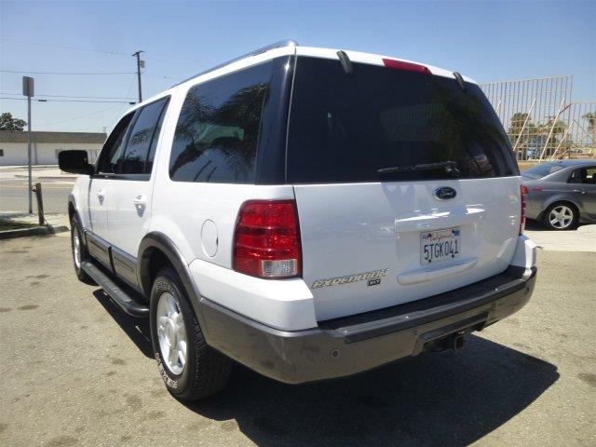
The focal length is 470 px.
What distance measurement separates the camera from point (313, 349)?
2111mm

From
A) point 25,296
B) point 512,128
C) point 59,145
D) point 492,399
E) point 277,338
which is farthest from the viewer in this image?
point 59,145

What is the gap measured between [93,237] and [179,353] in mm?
2255

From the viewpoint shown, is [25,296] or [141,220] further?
[25,296]

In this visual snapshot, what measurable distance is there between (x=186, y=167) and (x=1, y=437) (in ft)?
6.23

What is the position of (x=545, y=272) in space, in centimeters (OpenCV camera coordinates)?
(329, 65, 623)

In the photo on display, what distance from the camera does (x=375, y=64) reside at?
2.60m

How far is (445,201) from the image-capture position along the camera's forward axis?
263 centimetres

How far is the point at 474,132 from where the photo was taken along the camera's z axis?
9.90 feet

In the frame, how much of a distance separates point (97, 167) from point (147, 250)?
2.12 m

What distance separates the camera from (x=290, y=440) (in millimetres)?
2631

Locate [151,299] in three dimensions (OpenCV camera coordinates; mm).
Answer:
(-1000, 518, 3195)

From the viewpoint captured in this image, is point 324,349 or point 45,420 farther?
point 45,420

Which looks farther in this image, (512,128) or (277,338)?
(512,128)

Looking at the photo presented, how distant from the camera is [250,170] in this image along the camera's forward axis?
7.47 ft

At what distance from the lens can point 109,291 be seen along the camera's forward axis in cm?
392

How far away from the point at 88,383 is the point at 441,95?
309cm

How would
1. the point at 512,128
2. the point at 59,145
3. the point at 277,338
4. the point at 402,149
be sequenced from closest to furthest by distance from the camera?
the point at 277,338 < the point at 402,149 < the point at 512,128 < the point at 59,145

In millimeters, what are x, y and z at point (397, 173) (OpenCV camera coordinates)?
(523, -263, 2473)

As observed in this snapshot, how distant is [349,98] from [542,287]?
4.31m

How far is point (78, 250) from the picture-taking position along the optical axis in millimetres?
5648

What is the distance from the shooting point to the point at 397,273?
246 cm

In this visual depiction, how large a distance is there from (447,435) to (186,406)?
159 centimetres
